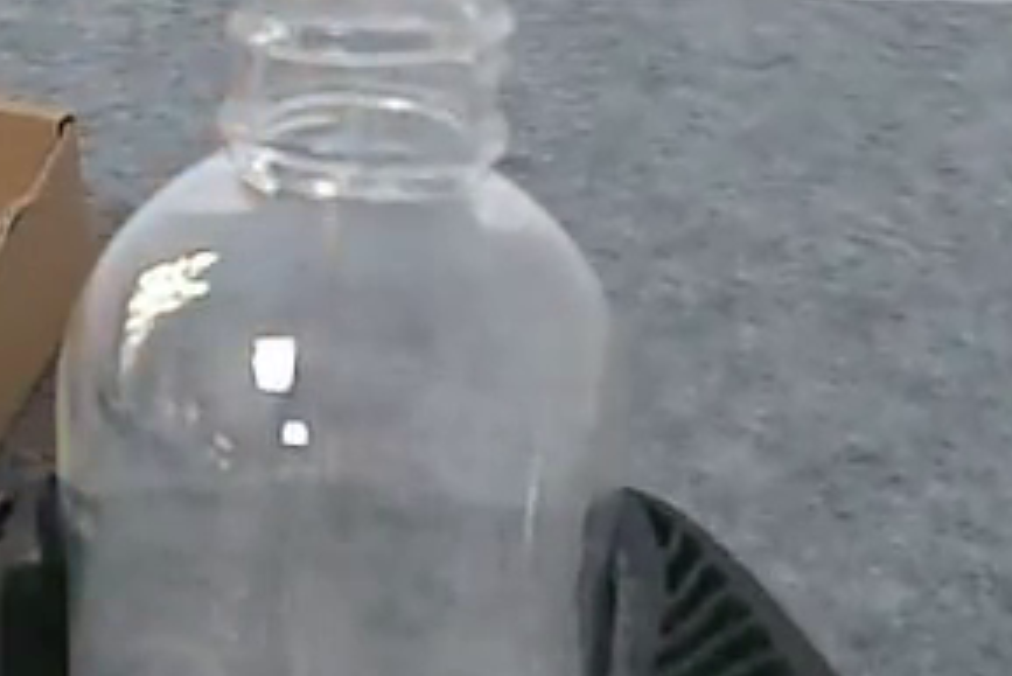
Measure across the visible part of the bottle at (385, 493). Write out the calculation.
True size ~ 4.0 cm
Endpoints: (71, 493), (590, 493)
Size in pixels = 590 - 71 = 519 px
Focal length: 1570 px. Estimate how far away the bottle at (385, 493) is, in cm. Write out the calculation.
Depth = focal length * true size / size in pixels = 1570 * 4.0 / 519 = 12.1 cm
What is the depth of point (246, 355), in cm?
11.7
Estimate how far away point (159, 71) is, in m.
0.48
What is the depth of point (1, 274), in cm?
34.9
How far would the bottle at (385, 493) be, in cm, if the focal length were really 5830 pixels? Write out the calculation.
Depth = focal length * true size / size in pixels = 5830 * 4.0 / 519 = 44.9 cm
